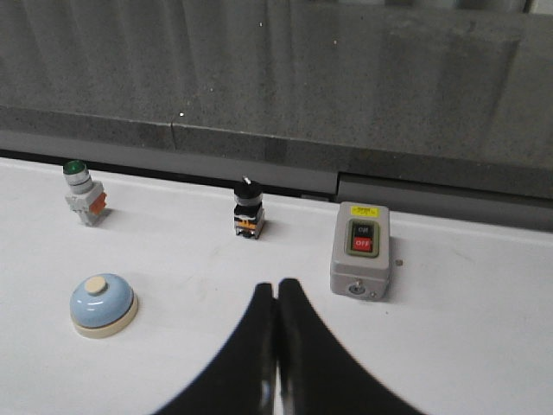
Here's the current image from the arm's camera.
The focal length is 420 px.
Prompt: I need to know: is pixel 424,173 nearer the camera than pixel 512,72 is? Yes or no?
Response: yes

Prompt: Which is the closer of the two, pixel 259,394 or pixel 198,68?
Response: pixel 259,394

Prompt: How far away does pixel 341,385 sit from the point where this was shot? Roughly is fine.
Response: about 67 mm

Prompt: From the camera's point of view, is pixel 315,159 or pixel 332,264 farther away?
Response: pixel 315,159

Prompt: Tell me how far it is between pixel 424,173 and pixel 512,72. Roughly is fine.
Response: about 319 mm

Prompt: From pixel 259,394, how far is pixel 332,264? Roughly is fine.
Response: about 377 mm

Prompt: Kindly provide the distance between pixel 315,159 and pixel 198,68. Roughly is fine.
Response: about 286 mm

